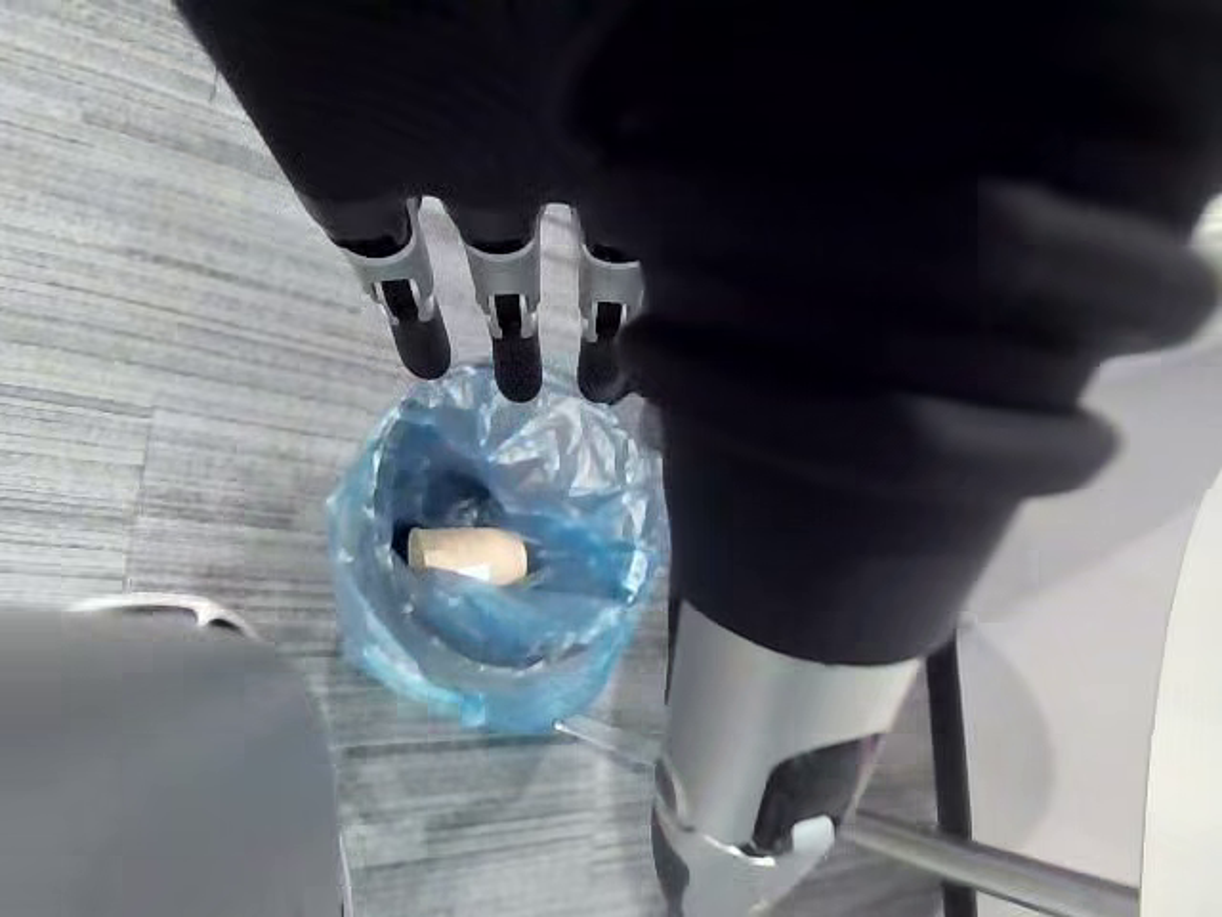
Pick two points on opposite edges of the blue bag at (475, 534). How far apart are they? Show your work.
Actual span ~ 21.7 cm
Edge pixels: (351, 466), (634, 621)
Span in the image = sqrt((634 - 351)**2 + (621 - 466)**2) = 323 px
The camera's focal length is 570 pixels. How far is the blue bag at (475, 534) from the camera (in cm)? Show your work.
Distance from the camera = focal length * actual span / span in the image = 570 * 21.7 / 323 = 38.3 cm
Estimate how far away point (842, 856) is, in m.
0.774
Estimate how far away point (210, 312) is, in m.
0.526
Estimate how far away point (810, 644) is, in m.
0.070
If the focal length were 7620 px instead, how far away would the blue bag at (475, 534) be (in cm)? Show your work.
Distance from the camera = focal length * actual span / span in the image = 7620 * 21.7 / 323 = 511.9 cm
